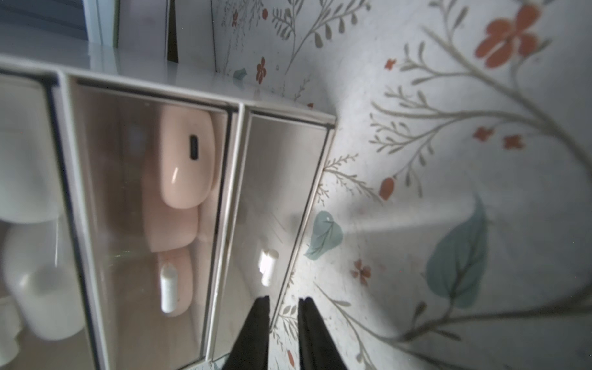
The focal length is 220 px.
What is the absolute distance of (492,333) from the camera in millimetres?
65

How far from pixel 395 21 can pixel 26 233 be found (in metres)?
0.142

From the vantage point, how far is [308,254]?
0.424ft

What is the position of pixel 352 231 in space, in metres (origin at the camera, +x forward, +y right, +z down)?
(0.104, 0.026, 0.020)

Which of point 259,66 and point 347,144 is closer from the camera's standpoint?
point 347,144

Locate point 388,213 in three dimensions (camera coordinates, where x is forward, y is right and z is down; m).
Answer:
(0.089, 0.036, 0.011)

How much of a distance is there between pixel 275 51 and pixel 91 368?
0.194m

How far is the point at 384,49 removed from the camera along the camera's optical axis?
0.087 m

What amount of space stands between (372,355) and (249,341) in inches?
2.41

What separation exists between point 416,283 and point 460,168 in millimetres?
40

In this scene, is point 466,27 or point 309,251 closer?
point 466,27

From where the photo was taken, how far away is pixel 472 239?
0.222ft

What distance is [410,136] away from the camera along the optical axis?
0.265 ft

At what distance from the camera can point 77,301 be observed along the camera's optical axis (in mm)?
80

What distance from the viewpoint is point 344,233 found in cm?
10.7

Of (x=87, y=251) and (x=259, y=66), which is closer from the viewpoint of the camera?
(x=87, y=251)

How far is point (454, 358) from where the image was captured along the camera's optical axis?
73 mm

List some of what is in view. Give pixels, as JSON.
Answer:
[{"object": "empty bottom drawer", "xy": [273, 203]}]
